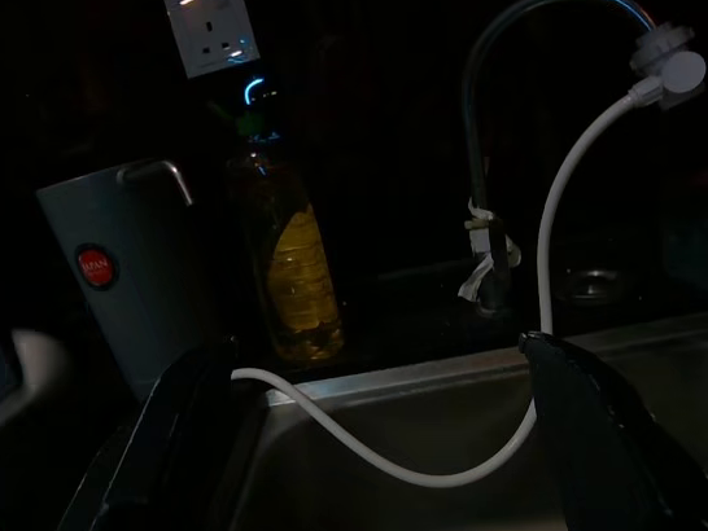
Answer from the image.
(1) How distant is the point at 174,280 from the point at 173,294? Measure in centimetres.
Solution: 1.4 centimeters
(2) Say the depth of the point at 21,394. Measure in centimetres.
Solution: 59.8 centimeters
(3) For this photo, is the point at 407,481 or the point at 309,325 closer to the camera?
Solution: The point at 407,481
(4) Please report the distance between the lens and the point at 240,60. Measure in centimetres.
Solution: 54.6 centimeters
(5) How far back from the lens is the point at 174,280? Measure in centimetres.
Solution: 50.3 centimeters
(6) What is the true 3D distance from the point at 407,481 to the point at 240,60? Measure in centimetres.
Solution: 45.7 centimeters
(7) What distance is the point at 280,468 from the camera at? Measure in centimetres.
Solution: 48.4 centimeters
